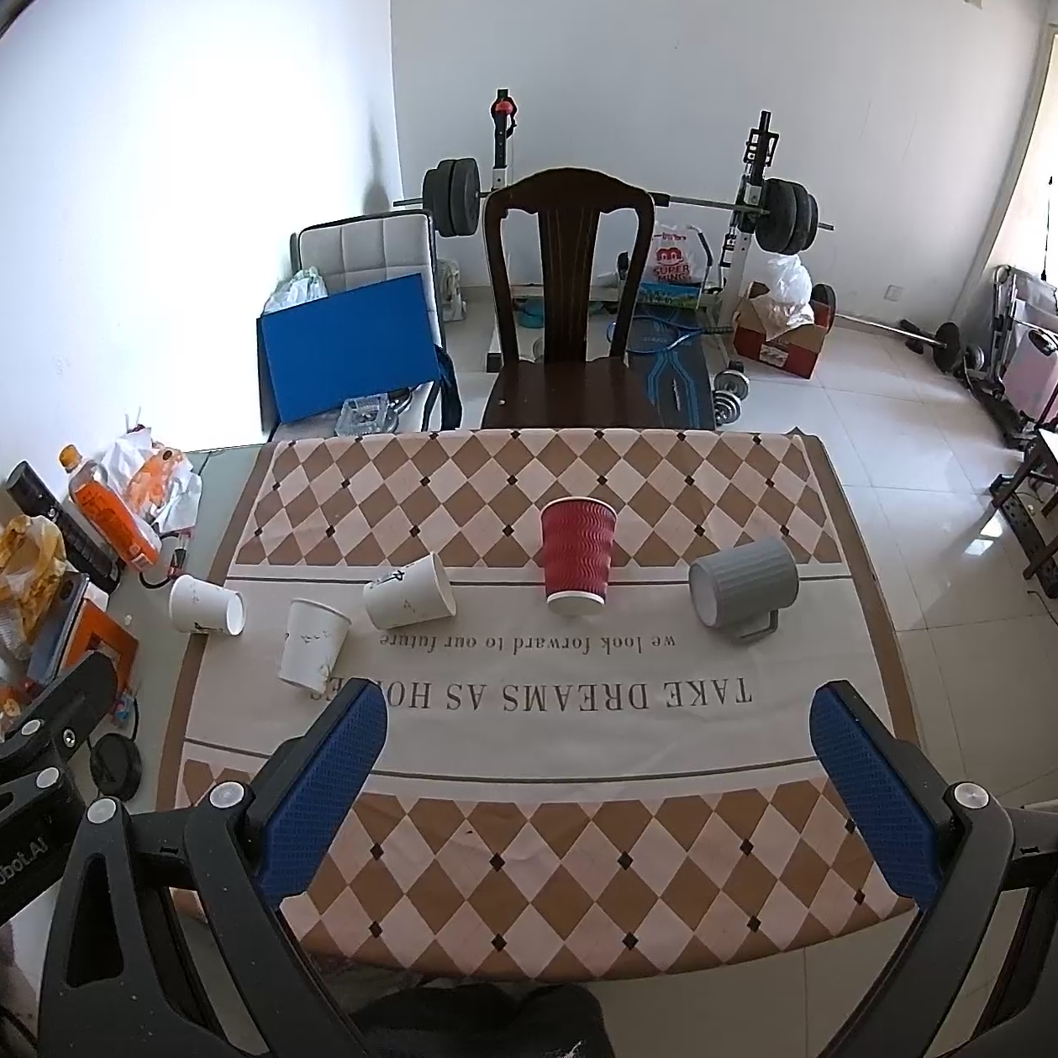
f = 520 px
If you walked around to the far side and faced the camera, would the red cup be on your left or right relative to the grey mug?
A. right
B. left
A
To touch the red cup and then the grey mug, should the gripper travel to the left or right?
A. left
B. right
B
